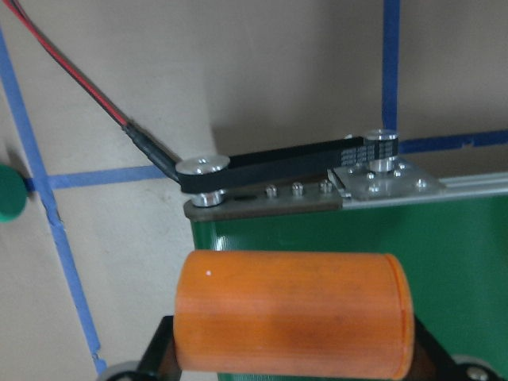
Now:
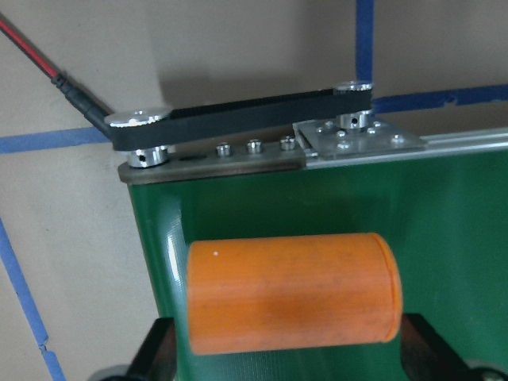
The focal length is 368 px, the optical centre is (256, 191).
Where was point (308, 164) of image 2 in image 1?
[344, 205]
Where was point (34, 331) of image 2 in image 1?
[89, 342]
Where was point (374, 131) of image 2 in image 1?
[399, 173]
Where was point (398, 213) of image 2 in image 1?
[421, 247]
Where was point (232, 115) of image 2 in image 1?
[279, 164]
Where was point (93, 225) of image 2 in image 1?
[147, 248]
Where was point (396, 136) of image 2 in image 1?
[419, 180]
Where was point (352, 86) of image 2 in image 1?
[380, 137]
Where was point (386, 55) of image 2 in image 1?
[410, 105]
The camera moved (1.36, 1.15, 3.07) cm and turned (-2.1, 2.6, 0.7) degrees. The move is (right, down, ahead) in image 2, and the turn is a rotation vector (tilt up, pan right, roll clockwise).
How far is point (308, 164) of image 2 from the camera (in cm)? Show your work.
In image 1: (344, 205)
Lens distortion: small
Corrected for the turn = (344, 205) rotated by (2.1, -2.6, -0.7) degrees = (327, 190)
Parallax in y = 190 - 164 = 26 px
Pixels from centre = 190 - 191 = -1 px
Depth = (focal length * move down - pixels from centre * move ahead) / parallax = (368 * 1.15 - (-1) * 3.07) / 26 = (423.2 - (-3.07)) / 26 = 426.27 / 26 = 16.4 cm
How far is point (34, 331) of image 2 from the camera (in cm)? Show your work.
In image 1: (89, 342)
Lens distortion: small
Corrected for the turn = (89, 342) rotated by (2.1, -2.6, -0.7) degrees = (73, 332)
Parallax in x = 73 - 34 = 39 px
Pixels from centre = 73 - 256 = -183 px
Depth = (focal length * move right - pixels from centre * move ahead) / parallax = (368 * 1.36 - (-183) * 3.07) / 39 = (500.48 - (-561.81)) / 39 = 1062.29 / 39 = 27.2 cm
